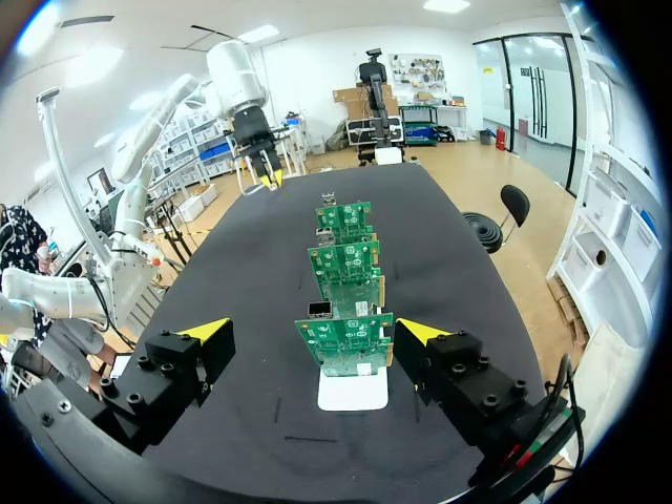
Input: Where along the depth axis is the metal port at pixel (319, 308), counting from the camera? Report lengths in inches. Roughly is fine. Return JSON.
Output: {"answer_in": 6}
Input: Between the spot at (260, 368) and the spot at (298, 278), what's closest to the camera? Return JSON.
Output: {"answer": "spot at (260, 368)"}
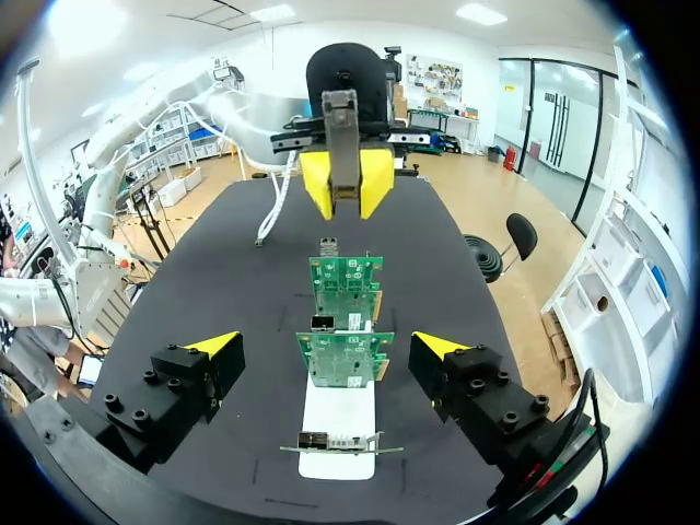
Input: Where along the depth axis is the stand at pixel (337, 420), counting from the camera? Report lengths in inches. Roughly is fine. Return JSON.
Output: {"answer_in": 8}
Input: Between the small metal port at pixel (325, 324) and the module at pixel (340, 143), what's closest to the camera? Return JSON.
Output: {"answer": "module"}
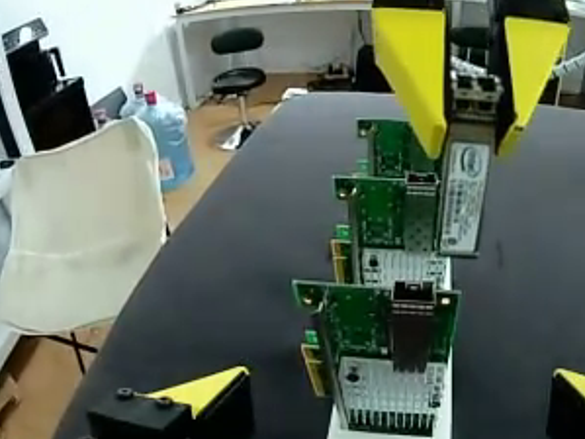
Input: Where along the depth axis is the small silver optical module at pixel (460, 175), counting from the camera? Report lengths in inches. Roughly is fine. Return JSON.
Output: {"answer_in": 4}
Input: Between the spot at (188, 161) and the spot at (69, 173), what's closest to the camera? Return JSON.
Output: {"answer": "spot at (69, 173)"}
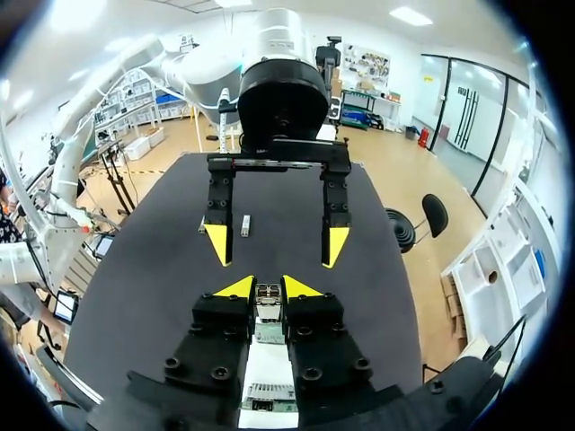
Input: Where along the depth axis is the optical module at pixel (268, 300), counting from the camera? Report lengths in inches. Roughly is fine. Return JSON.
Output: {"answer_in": 4}
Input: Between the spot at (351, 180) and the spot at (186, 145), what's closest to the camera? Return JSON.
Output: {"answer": "spot at (351, 180)"}
